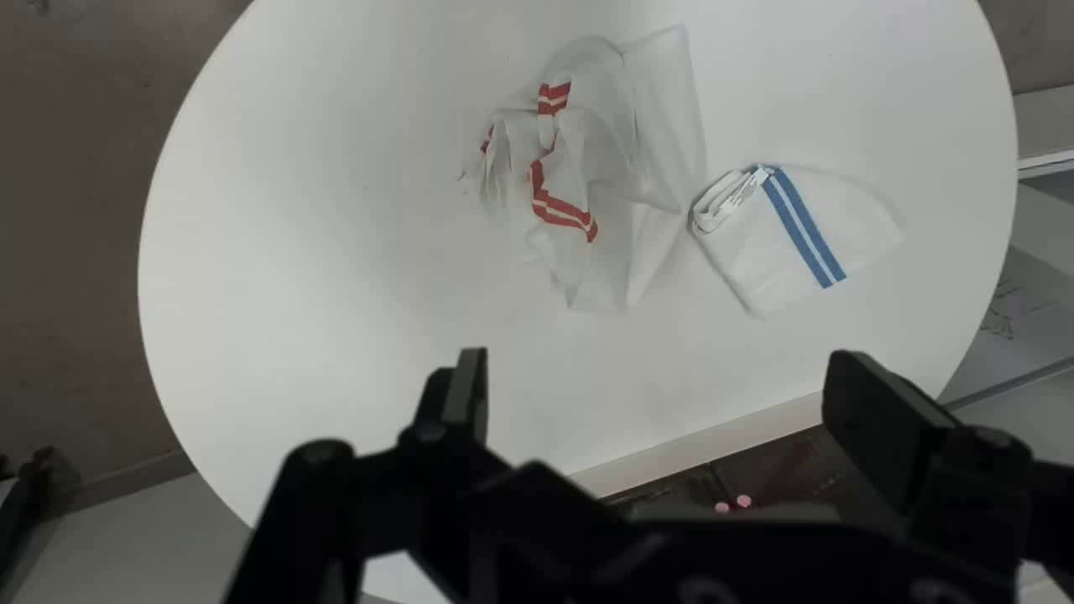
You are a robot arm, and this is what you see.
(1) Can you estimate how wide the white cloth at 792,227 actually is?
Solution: 16.2 cm
